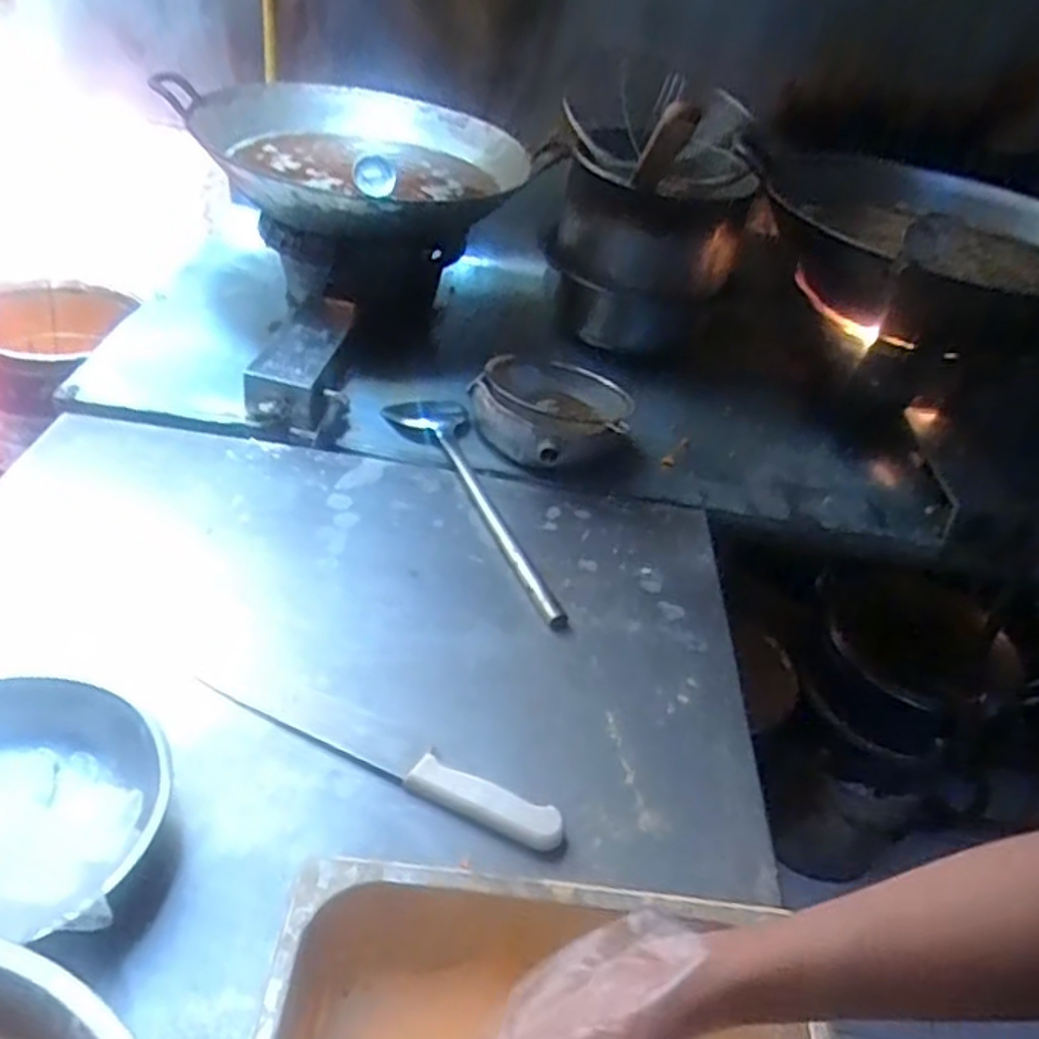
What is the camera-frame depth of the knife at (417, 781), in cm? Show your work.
Edges: (198, 676), (563, 844)
Actual size across the view ~ 33.0 cm
Apparent size = sqrt((563 - 198)**2 + (844 - 676)**2) = 402 px
Focal length ~ 860 px
Distance from the camera = focal length * actual size / apparent size = 860 * 33.0 / 402 = 70.6 cm
